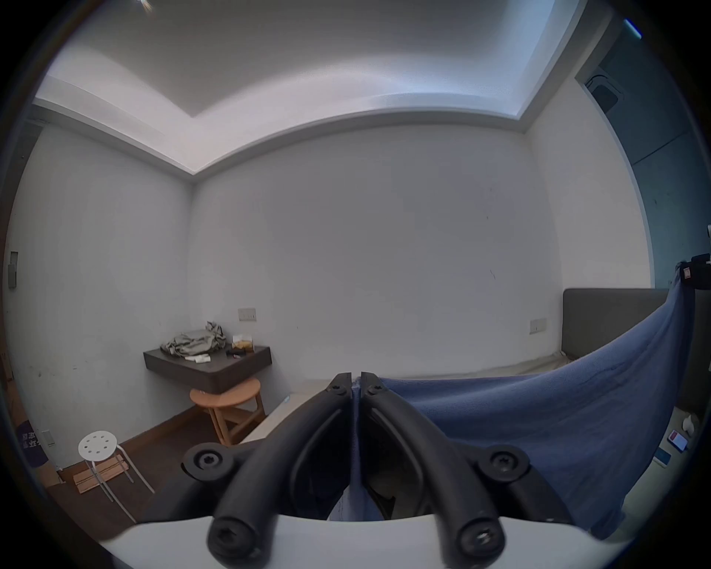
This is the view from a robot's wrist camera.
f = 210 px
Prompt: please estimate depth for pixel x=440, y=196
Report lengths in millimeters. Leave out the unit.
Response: 1279

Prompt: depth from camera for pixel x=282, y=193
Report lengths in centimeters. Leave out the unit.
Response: 147.6

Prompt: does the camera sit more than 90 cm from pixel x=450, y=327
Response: Yep.

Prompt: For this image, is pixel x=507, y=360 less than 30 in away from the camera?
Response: Nope.

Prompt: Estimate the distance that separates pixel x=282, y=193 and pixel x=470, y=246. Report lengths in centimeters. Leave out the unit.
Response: 142.5

